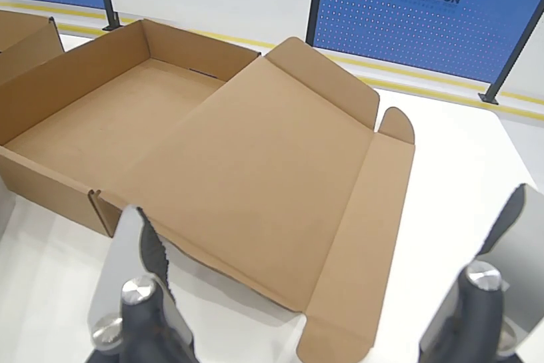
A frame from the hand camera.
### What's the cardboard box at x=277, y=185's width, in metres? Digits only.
0.272

